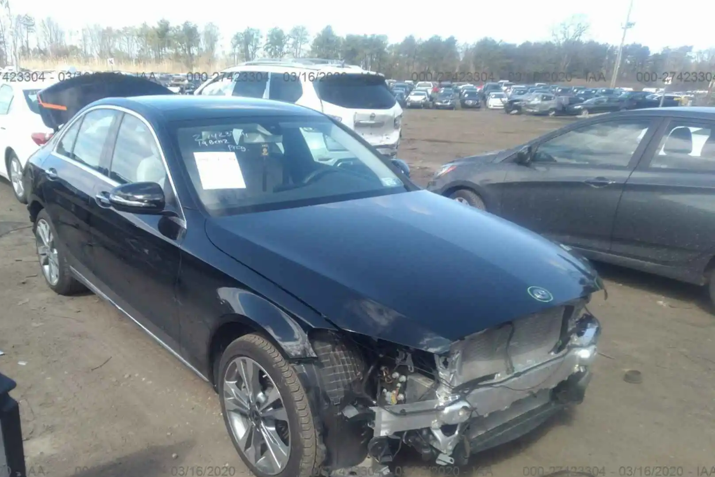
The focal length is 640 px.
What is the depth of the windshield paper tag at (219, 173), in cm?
377.3
